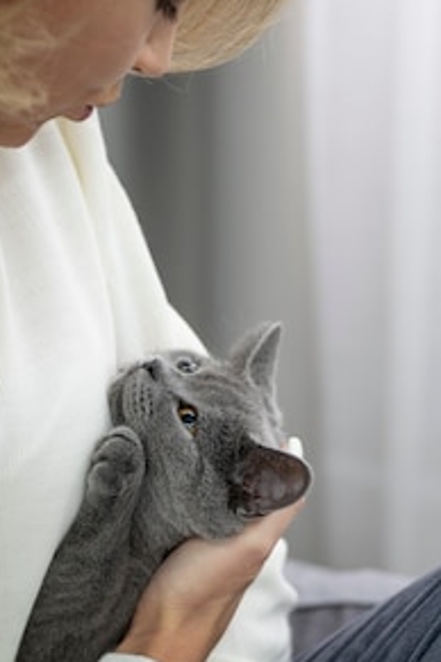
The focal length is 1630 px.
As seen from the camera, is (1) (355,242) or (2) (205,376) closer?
(2) (205,376)

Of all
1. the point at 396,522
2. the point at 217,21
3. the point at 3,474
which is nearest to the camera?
the point at 3,474

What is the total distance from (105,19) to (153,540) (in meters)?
0.45

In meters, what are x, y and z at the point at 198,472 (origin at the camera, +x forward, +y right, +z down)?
(1.34, -0.02, 0.12)

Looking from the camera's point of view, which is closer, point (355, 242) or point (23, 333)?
point (23, 333)

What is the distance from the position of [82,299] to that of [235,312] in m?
1.44

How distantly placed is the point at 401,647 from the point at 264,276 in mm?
1425

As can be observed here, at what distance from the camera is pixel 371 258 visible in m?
2.67

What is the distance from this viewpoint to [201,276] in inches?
109

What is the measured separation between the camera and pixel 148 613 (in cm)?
127

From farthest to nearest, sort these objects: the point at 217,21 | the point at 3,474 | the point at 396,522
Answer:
the point at 396,522 → the point at 217,21 → the point at 3,474

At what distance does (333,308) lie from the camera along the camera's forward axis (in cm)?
270

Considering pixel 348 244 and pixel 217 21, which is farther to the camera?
pixel 348 244

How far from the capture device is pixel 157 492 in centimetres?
133

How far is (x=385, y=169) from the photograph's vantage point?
8.61 feet

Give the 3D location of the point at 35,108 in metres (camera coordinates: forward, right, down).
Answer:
(1.12, -0.13, -0.15)

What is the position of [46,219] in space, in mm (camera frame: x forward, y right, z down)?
(1304, -138, -88)

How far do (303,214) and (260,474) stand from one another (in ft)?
4.57

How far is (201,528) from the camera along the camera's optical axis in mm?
1338

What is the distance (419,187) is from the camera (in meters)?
2.55

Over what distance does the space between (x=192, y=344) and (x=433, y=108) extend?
1.17 metres

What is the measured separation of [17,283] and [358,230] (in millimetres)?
1456

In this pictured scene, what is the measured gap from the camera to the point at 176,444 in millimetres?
1314
